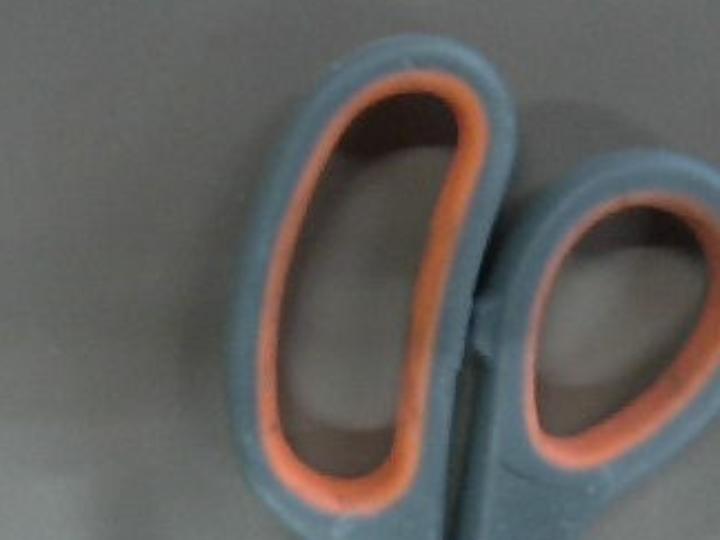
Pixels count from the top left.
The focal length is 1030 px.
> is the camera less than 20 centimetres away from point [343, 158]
Yes.
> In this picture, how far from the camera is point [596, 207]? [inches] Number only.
6.1
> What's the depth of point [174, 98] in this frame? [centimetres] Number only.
14.9
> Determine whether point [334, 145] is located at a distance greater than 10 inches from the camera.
No.
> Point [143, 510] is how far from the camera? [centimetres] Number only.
15.6
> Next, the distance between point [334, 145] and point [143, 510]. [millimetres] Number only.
63
